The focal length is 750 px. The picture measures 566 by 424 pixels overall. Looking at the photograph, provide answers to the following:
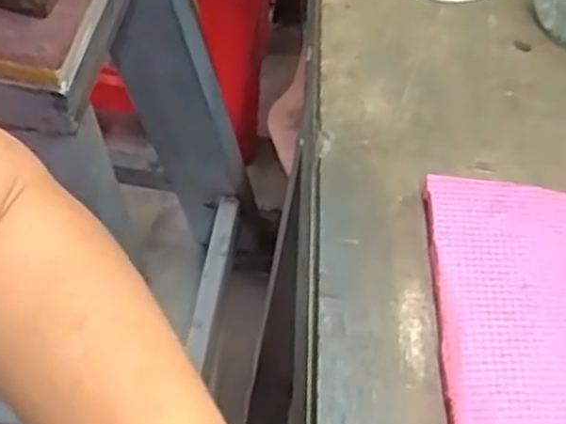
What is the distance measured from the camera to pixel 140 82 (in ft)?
2.90

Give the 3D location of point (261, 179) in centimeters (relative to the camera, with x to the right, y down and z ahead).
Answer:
(-3.6, -5.5, 124.5)

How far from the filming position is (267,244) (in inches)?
50.45

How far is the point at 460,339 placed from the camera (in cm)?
35.4

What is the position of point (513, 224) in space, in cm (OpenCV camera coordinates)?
(12.2, 0.6, 39.3)

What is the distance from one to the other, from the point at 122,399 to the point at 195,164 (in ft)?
2.45

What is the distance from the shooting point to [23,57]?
1.606 ft

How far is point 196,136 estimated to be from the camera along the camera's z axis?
0.94m

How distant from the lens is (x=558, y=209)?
0.41m

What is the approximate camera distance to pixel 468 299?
1.196 feet

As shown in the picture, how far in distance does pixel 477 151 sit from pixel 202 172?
24.56 inches

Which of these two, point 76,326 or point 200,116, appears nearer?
point 76,326

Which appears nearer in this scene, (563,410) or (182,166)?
(563,410)

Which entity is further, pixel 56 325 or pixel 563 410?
pixel 563 410

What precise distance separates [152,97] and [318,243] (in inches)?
22.03

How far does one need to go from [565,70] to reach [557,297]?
0.19 meters

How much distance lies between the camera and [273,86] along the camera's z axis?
1441 millimetres

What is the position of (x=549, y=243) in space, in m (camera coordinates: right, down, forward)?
(0.139, 0.017, 0.388)

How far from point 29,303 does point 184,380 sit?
65mm

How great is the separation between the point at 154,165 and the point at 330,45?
0.62m

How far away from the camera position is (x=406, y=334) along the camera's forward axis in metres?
0.37

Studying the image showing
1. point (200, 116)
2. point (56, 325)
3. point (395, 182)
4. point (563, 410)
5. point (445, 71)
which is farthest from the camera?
point (200, 116)

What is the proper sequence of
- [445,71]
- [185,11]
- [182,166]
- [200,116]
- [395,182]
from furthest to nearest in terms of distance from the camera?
1. [182,166]
2. [200,116]
3. [185,11]
4. [445,71]
5. [395,182]
